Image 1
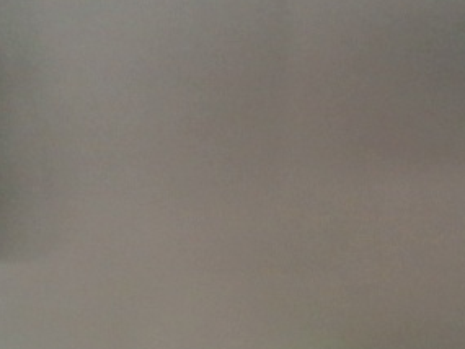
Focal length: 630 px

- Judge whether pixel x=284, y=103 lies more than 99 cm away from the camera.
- No
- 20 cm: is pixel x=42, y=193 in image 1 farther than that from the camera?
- Yes
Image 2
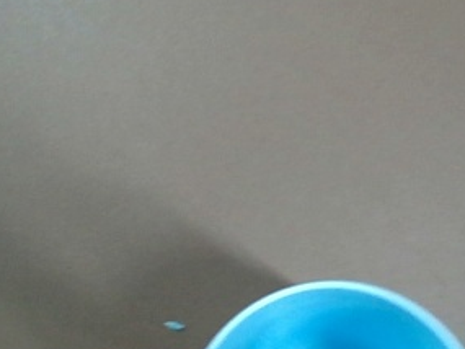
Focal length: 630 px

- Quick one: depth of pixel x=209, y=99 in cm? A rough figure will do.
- 28 cm
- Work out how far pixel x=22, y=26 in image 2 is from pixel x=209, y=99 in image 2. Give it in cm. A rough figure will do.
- 9 cm
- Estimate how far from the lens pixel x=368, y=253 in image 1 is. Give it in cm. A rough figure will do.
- 54 cm
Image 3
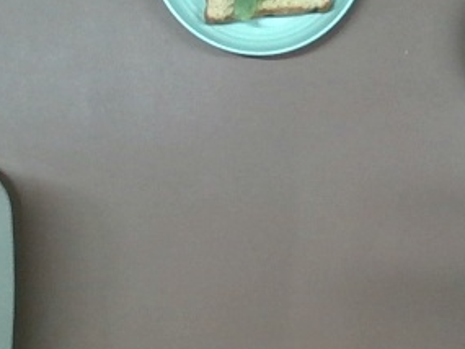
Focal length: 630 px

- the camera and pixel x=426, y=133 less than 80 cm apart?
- Yes
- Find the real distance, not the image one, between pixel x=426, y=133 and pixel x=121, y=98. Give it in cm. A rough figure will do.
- 29 cm
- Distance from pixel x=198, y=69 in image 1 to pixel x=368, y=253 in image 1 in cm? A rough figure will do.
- 22 cm
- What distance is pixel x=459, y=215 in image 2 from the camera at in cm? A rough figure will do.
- 28 cm
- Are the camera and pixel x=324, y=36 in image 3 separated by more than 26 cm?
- Yes
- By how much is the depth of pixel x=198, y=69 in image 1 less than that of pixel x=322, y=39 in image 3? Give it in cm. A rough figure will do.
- 14 cm
